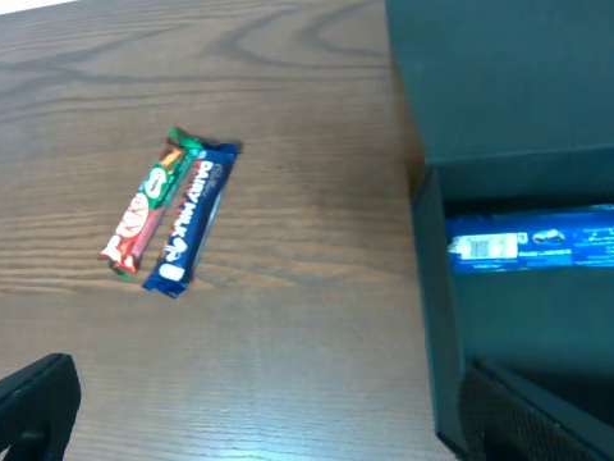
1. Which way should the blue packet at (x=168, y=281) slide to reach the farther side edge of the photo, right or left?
right
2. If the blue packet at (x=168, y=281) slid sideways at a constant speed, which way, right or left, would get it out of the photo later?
right
